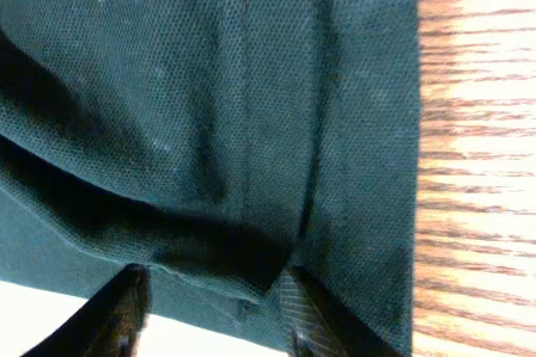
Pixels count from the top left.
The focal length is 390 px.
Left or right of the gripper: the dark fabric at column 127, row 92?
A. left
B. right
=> A. left
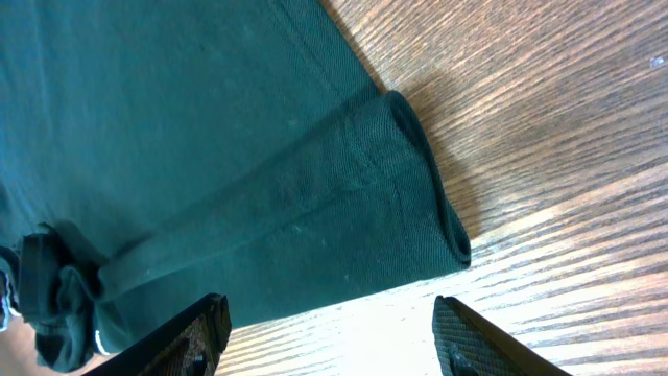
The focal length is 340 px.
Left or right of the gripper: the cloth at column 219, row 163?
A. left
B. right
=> A. left
